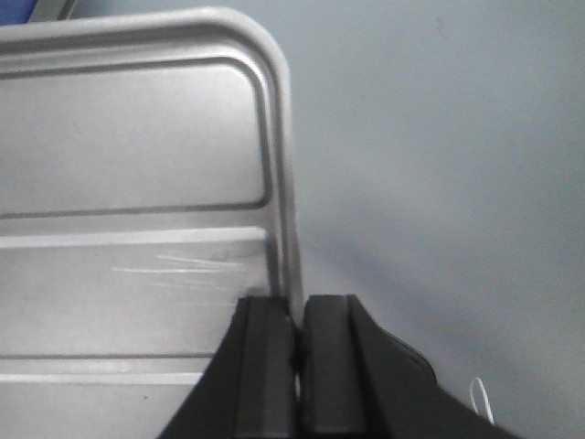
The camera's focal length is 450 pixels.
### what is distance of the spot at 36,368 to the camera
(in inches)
It's roughly 5.6 in from the lens.

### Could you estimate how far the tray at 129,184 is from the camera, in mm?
117 mm, roughly.

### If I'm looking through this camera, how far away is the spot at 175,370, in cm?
That's 13.9 cm.

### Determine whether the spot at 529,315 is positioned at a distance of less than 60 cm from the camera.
No.

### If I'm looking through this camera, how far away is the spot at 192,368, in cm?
Somewhere near 13.9 cm.

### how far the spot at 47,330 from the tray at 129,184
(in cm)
5.7 cm

